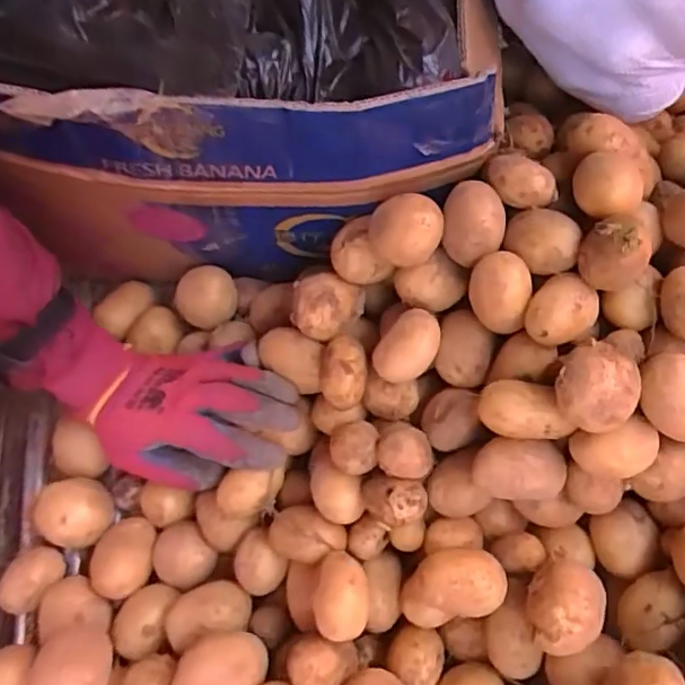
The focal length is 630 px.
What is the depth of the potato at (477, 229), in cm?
42.5
